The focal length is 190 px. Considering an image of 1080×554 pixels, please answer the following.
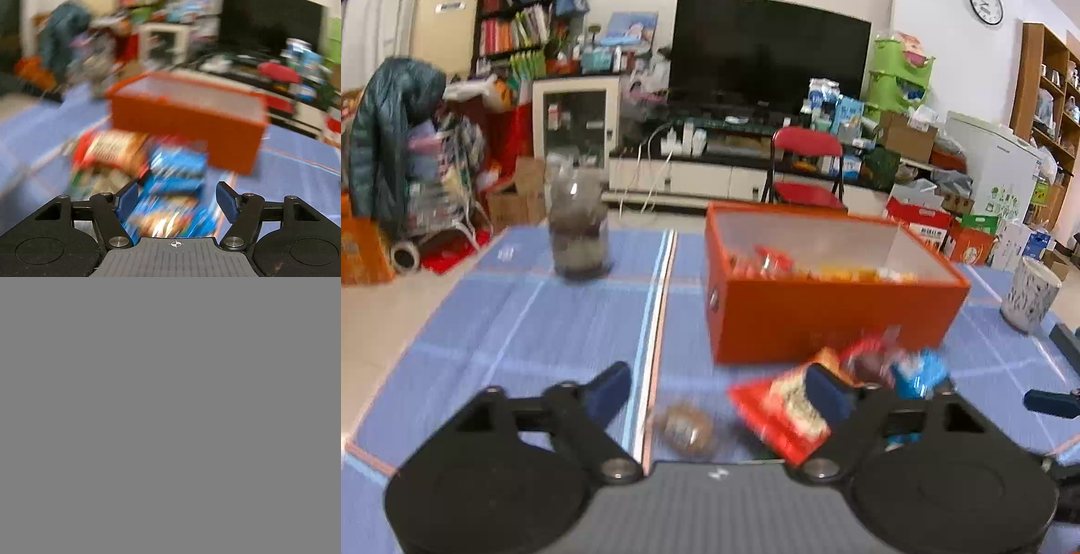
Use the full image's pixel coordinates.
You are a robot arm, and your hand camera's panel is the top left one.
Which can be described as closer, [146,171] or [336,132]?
[146,171]

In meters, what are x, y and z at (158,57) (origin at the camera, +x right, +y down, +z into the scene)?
(-0.124, -0.822, 1.856)

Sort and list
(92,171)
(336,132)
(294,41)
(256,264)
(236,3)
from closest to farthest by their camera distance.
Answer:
1. (256,264)
2. (92,171)
3. (336,132)
4. (294,41)
5. (236,3)

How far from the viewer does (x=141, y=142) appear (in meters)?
0.306

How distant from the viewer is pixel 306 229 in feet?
0.172

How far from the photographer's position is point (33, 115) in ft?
1.512

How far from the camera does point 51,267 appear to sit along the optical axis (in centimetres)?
3.9

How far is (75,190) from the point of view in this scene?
0.804 ft

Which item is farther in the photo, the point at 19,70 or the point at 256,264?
the point at 19,70

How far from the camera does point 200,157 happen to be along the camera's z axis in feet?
0.873

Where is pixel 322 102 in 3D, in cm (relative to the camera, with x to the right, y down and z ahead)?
(113.4, -27.3, 111.5)

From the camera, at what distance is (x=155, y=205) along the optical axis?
215mm

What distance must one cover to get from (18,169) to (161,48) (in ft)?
5.930

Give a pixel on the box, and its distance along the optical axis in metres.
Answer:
[188, 124], 0.307 metres

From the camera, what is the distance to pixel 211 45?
5.438 ft

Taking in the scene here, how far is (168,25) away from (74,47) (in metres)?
0.865

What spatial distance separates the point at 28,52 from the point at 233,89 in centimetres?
220.6

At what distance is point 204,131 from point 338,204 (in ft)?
0.997
